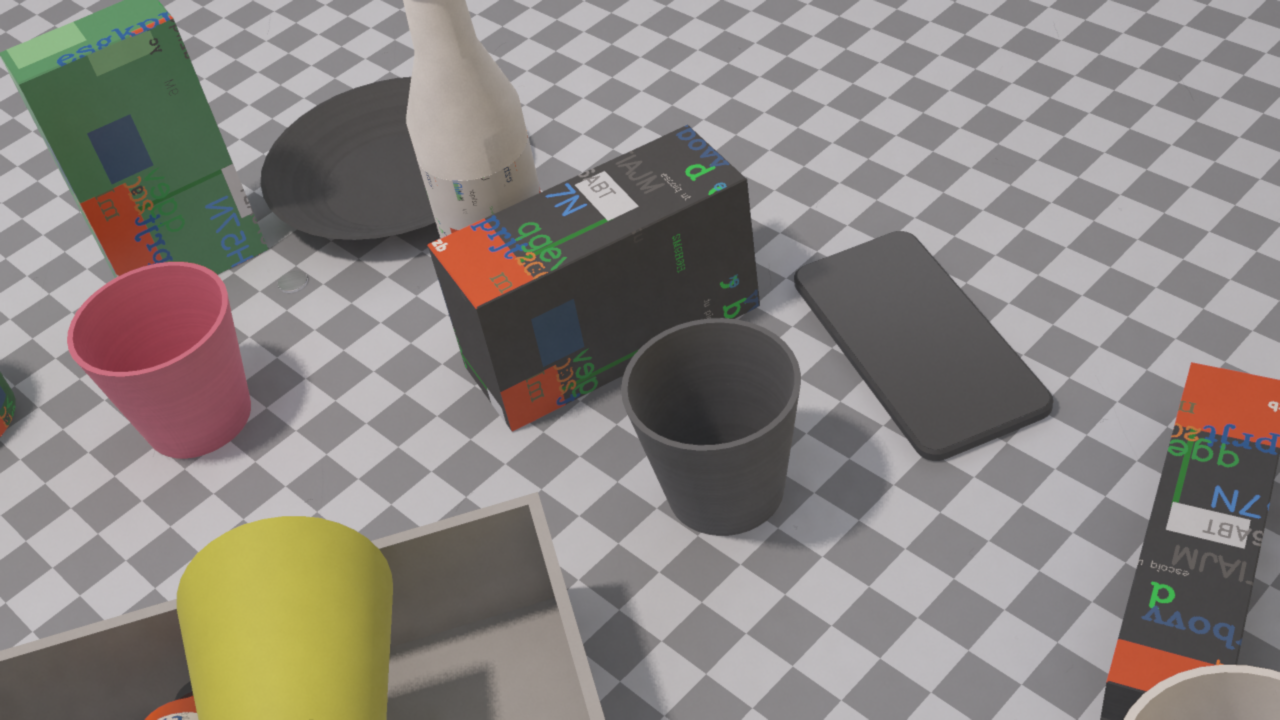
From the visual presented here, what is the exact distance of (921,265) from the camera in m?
0.845

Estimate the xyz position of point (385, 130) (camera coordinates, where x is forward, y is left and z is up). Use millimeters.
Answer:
(1006, 170, 153)

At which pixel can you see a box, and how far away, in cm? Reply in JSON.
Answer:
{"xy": [136, 139], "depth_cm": 85.0}

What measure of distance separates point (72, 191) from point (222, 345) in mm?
155

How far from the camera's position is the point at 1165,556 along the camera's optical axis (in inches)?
25.82

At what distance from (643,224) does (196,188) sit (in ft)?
0.957

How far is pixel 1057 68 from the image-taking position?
3.174ft

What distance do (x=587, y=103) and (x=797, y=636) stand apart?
445 mm

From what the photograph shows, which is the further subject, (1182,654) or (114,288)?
(114,288)

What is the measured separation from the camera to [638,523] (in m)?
0.754

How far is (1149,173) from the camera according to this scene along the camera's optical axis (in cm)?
88.6

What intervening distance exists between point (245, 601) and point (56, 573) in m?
0.240

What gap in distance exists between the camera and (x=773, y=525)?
2.436 feet

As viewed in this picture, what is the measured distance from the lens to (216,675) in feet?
1.895

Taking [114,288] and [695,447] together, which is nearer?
[695,447]

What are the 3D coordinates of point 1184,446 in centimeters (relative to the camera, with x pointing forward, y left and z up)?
(69.6, -25.2, -4.0)

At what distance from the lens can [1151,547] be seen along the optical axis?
660 mm

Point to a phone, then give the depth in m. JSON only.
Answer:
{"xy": [922, 346], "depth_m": 0.802}

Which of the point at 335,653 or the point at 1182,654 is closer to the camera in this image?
the point at 335,653
